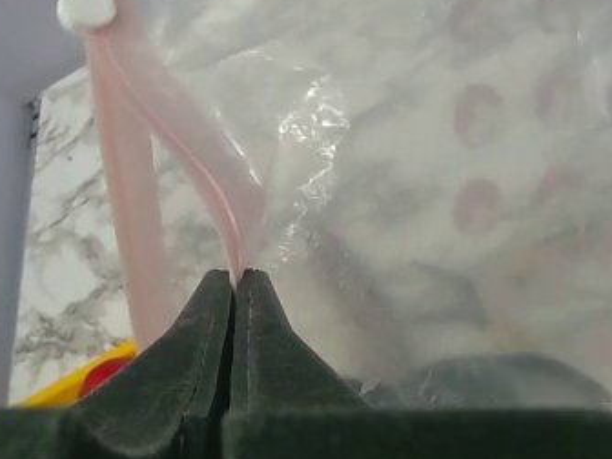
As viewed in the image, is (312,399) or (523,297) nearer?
(312,399)

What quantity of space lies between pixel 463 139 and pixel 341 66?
84 mm

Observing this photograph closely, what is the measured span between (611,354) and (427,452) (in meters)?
0.418

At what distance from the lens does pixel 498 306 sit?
16.71 inches

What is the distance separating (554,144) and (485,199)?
51 millimetres

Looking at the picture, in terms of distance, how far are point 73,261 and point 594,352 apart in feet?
1.879

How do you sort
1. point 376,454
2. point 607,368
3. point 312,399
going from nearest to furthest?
point 376,454, point 312,399, point 607,368

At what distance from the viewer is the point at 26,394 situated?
0.782 m

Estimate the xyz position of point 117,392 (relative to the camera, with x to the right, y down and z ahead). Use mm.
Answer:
(-22, 19, 85)

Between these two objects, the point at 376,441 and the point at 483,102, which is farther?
the point at 483,102

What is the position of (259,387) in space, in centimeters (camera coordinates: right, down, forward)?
(-0.6, 1.9, 8.7)

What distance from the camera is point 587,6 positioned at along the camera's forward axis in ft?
1.421

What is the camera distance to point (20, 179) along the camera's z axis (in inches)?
37.71

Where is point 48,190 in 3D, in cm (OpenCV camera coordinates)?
(-32.0, -4.9, 87.1)

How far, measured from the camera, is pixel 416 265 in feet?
1.393

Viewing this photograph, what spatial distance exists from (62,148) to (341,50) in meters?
0.561

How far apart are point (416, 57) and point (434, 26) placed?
0.075 feet

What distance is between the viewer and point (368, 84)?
0.426 metres

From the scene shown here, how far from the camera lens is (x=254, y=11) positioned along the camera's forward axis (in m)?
0.420

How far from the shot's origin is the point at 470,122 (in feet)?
1.402

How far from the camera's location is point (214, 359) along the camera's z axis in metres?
0.097

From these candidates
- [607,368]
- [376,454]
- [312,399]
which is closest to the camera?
[376,454]
